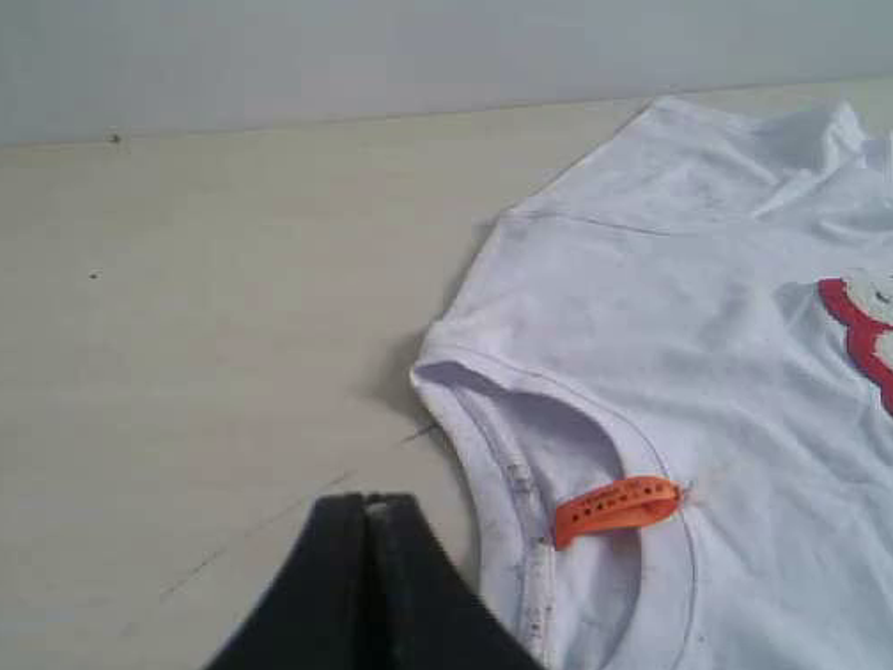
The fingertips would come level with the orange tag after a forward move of 180 millimetres.
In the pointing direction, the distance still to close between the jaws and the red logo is 289 millimetres.
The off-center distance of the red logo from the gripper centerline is 244 millimetres to the right.
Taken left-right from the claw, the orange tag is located 103 millimetres to the right.
